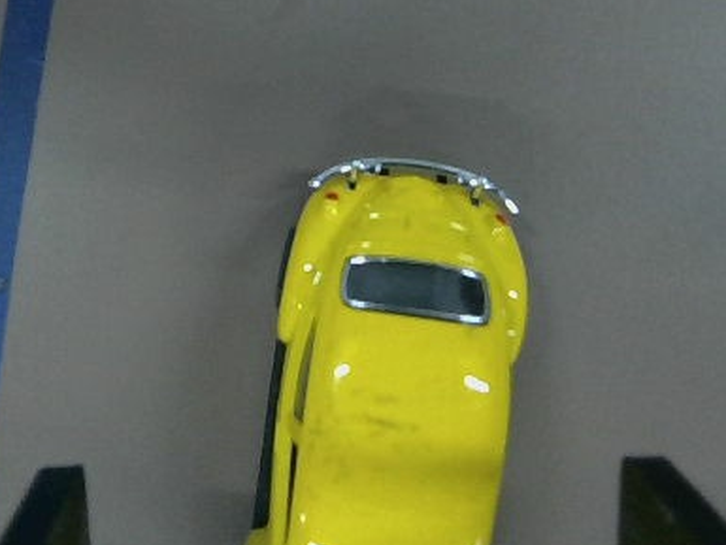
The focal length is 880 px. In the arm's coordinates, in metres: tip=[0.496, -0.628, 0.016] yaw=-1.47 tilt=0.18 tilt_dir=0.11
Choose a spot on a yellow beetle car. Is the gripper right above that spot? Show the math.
Yellow beetle car: at (402, 278)
Spot straight below the gripper: (347, 481)
Offset right in the image: about 0.011 m
Offset up in the image: about 0.037 m
Image right, in the arm's axes = (cos(yaw), sin(yaw)) = (cos(-1.47), sin(-1.47)) = (0.101, -0.995)
Image up, in the arm's axes = (-sin(yaw), cos(yaw)) = (0.995, 0.101)
Move = offset right * image right + offset up * image up = 0.011 * (0.101, -0.995) + 0.037 * (0.995, 0.101) = (0.038, -0.007) m
Goal = tip + move = (0.496, -0.628) + (0.038, -0.007) = (0.534, -0.635) m
Length of the move = sqrt(0.038^2 + (-0.007)^2) = 0.039 m
Lined up (within 0.02 m)? 0.039 >= 0.02, so no
